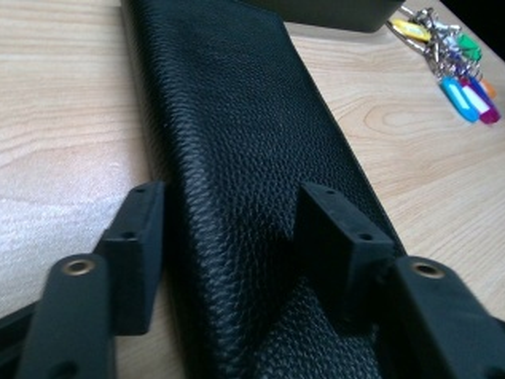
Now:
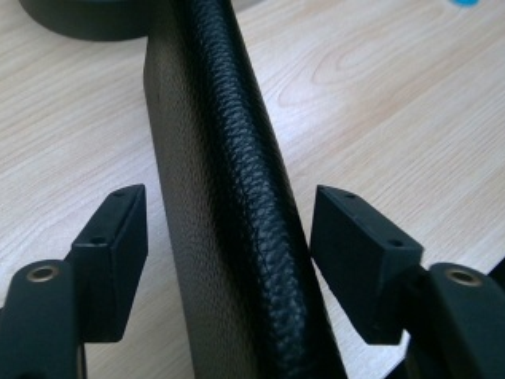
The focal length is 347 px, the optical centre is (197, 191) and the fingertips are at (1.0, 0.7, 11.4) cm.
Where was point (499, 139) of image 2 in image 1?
out of view
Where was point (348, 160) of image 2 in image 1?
[402, 207]
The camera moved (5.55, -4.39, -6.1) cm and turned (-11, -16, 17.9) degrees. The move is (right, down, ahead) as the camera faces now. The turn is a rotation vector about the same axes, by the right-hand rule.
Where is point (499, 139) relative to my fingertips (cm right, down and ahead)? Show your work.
Same point in image 1: out of view, so can't triangulate
Depth by eye ~ 20.6 cm
Right of the camera ~ 18.1 cm
Down from the camera ~ -3.1 cm
From the fingertips = (right, down, depth) - fingertips = (18.1, -3.1, 20.6) - (1.0, 0.7, 11.4) = (17.1, -3.8, 9.2) cm
Is that point where the fingertips would close? no
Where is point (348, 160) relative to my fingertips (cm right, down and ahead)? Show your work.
Same point in image 1: (402, 207)
Lens distortion: small
With the camera's turn undone = (402, 207) rotated by (11, 16, -17.9) degrees = (554, 35)
Disparity in x = 554 - 348 = 206 px
Pixels from centre = 554 - 197 = 357 px
Depth = (focal length * move right - pixels from centre * move ahead) / disparity = (347 * 5.55 - 357 * (-6.1)) / 206 = (1925.85 - (-2177.7)) / 206 = 4103.55 / 206 = 19.9 cm
Right of the camera = (x - centre x) * depth / focal length = (348 - 197) * 19.9 / 347 = 8.7 cm
Down from the camera = (y - centre y) * depth / focal length = (160 - 191) * 19.9 / 347 = -1.8 cm
From the fingertips = (right, down, depth) - fingertips = (8.7, -1.8, 19.9) - (1.0, 0.7, 11.4) = (7.7, -2.5, 8.5) cm
Is that point where the fingertips would close? no
